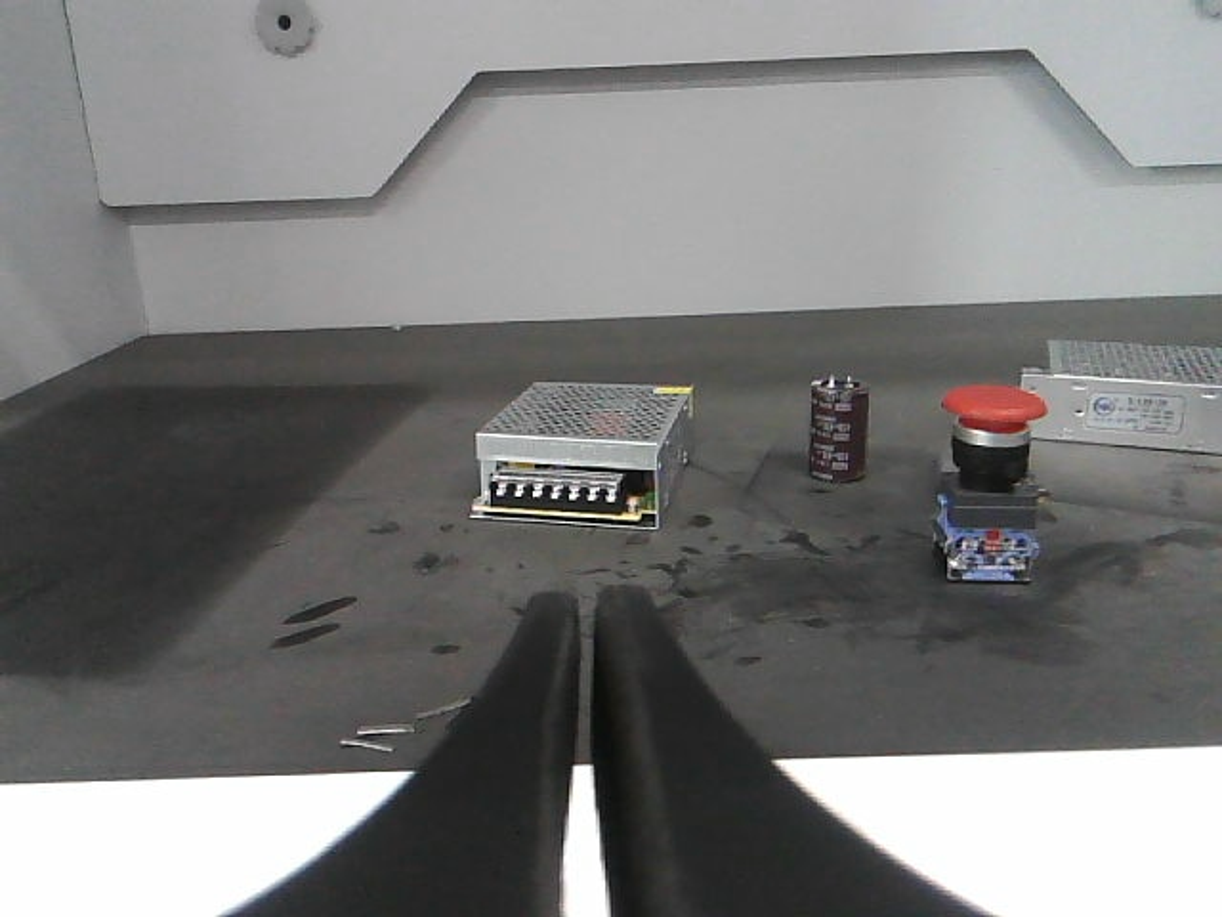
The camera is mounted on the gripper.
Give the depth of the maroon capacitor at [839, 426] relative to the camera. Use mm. approx. 502 mm
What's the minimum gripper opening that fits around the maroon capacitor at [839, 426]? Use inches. approx. 1.2 in
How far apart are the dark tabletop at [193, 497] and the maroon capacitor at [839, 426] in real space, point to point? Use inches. approx. 14.0 in
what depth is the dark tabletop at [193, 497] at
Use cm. approx. 52.8 cm
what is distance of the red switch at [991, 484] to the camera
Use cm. approx. 38.7 cm
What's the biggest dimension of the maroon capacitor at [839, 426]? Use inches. approx. 2.2 in
